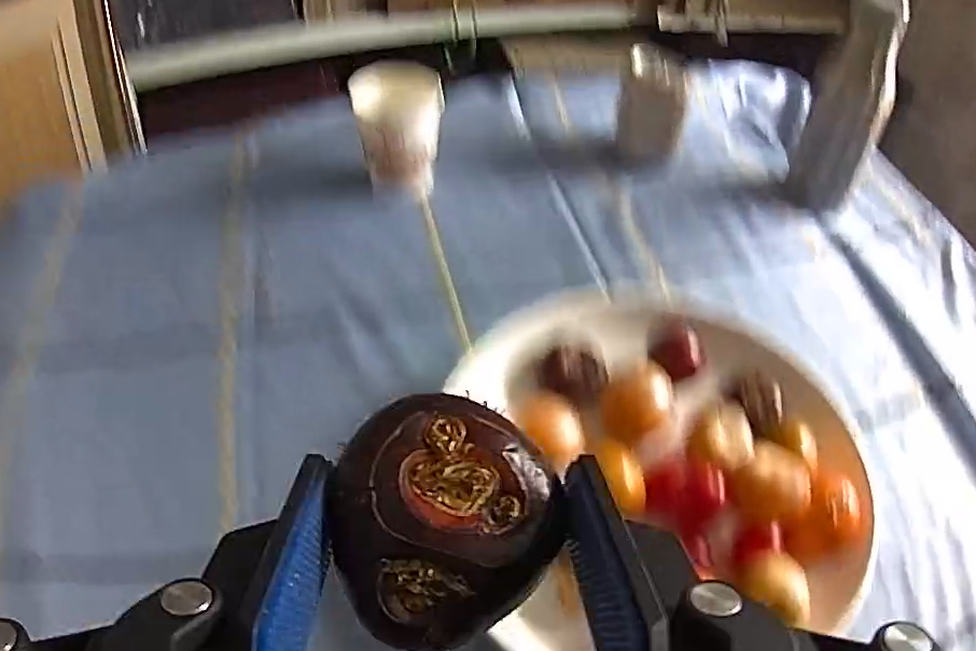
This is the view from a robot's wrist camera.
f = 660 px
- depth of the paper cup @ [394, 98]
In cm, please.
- approximately 52.3 cm
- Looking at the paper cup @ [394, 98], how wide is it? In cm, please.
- approximately 6.4 cm
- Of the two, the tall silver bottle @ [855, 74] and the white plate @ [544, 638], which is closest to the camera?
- the white plate
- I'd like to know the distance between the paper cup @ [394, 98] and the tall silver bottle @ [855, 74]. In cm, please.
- approximately 38.9 cm
